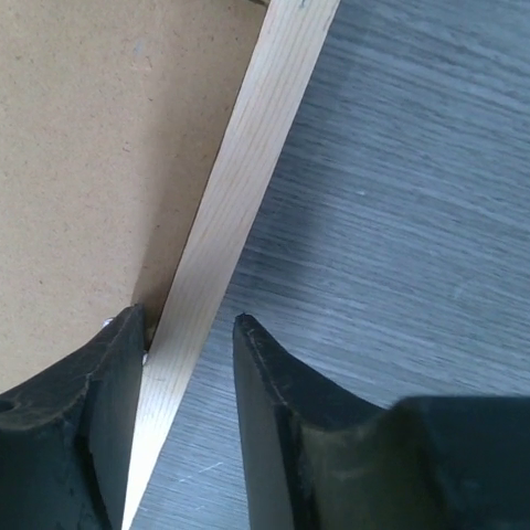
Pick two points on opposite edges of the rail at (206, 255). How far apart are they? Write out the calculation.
Physical span ~ 1.5 cm
Edge pixels: (185, 247), (236, 267)
Span in pixels = sqrt((236 - 185)**2 + (267 - 247)**2) = 55 px
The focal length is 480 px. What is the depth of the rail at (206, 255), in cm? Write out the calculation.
Depth = focal length * physical span / span in pixels = 480 * 1.5 / 55 = 13.1 cm
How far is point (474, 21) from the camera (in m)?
0.121
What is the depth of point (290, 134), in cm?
13.6
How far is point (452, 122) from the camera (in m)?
0.131
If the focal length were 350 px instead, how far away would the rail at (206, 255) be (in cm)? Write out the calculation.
Depth = focal length * physical span / span in pixels = 350 * 1.5 / 55 = 9.5 cm
